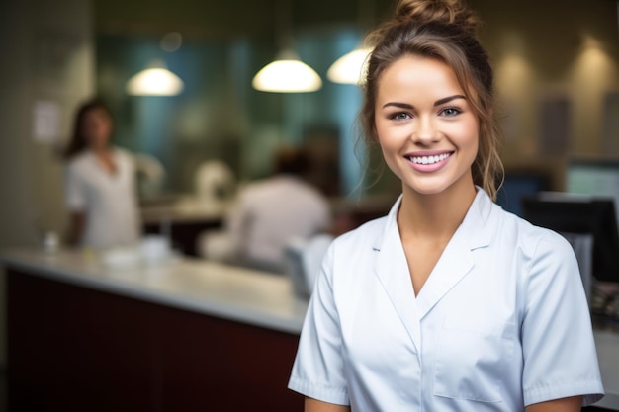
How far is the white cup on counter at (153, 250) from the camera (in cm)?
446.1
